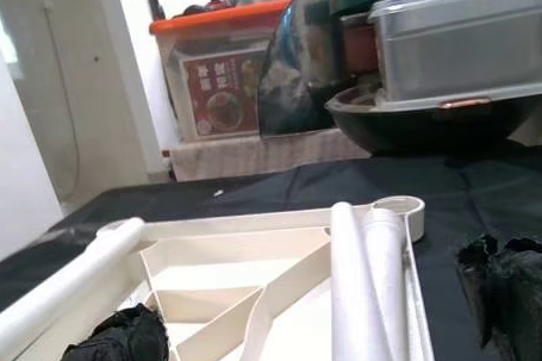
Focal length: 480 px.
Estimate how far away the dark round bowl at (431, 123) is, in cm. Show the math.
Actual size ≈ 28.6 cm
Edge pixels: (335, 119), (517, 128)
Size in the image = √((517 - 335)² + (128 - 119)²) = 182 px
Depth = focal length · actual size / size in the image = 480 · 28.6 / 182 = 75.4 cm
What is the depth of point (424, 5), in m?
0.635
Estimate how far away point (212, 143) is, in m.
1.165
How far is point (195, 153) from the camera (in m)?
1.172
